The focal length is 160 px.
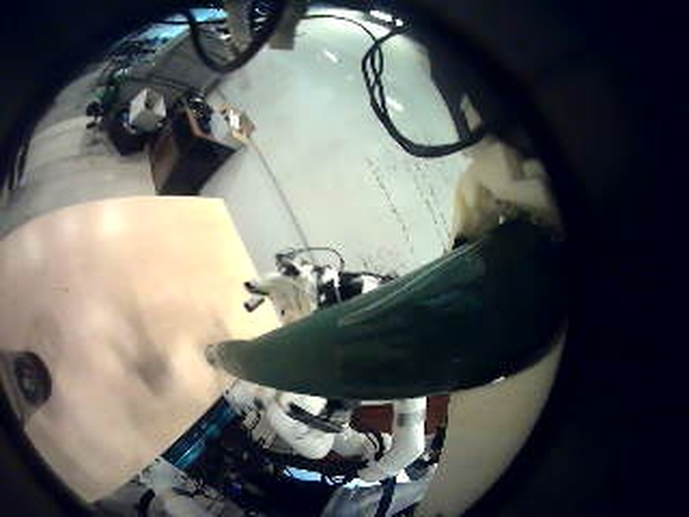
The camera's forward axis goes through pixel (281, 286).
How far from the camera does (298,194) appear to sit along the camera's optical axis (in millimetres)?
1024

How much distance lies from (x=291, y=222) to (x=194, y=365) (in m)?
1.038

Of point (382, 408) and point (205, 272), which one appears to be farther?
point (382, 408)

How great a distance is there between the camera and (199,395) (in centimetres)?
40.6

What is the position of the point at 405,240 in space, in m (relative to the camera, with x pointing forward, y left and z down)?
(0.818, -0.775, -0.287)

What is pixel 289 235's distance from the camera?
3.772ft

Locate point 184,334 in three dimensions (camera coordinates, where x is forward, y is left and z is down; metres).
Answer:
(0.443, 0.299, 0.151)

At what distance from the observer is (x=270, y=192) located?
1.104 m

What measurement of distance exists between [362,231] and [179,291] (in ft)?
3.381

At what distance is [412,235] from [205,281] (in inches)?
45.28

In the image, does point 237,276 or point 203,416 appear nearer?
point 203,416

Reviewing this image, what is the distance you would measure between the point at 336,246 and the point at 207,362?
0.979m

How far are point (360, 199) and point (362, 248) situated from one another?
1.041ft

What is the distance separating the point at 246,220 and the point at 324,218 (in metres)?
0.634

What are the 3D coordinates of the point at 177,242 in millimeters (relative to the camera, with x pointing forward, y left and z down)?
(507, 369, -159)

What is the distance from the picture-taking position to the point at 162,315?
406mm

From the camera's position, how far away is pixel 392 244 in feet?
2.835

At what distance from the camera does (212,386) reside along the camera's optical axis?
451mm

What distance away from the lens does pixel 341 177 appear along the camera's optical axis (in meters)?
0.870

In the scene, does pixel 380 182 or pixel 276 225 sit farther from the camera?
pixel 276 225

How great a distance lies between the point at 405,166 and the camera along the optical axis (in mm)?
666

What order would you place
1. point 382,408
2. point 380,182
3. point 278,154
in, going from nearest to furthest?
1. point 380,182
2. point 278,154
3. point 382,408

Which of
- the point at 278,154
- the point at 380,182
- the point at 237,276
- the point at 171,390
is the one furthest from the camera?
the point at 278,154
